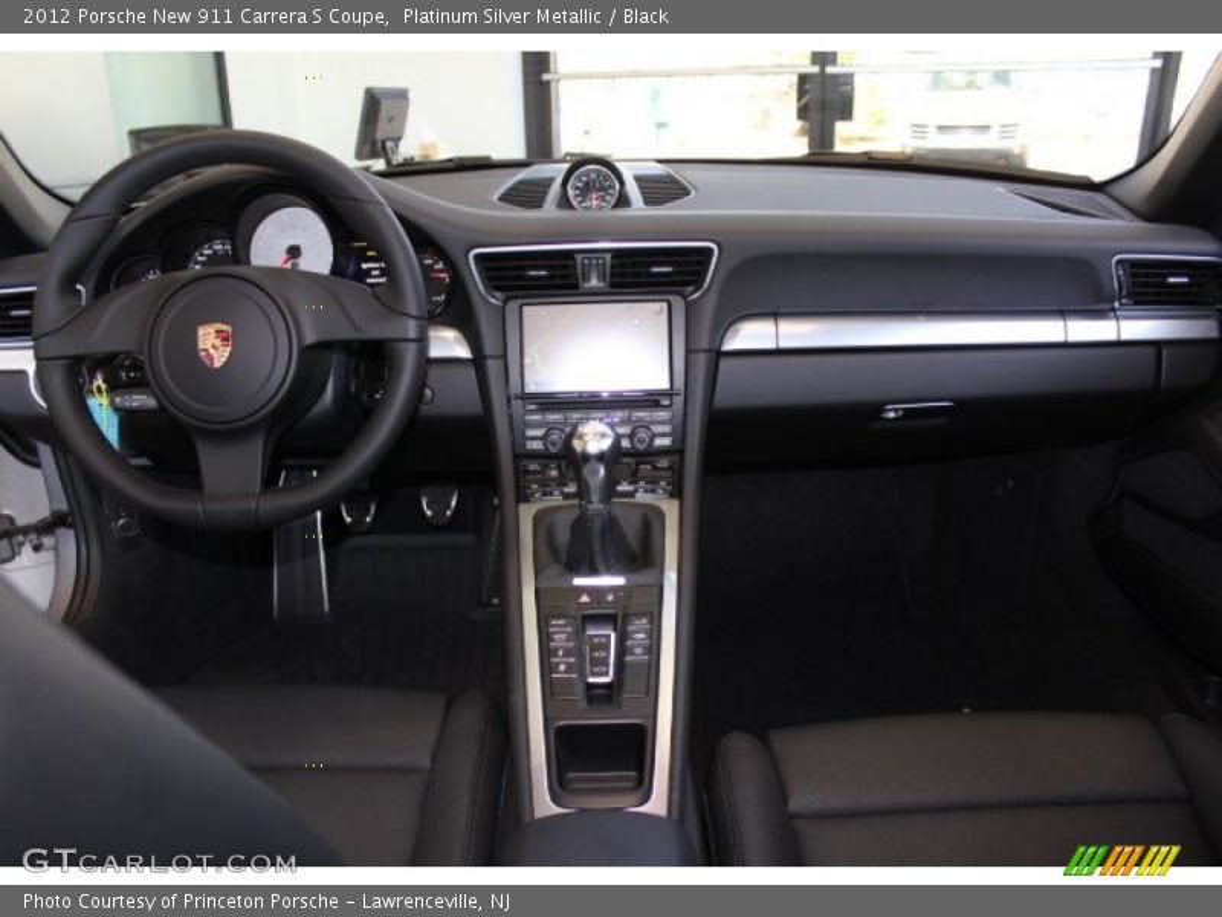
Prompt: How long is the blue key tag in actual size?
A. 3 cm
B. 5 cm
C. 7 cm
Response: C

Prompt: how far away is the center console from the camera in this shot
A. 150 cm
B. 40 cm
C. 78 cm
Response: A

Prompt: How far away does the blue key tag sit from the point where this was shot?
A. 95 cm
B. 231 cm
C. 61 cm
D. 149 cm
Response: D

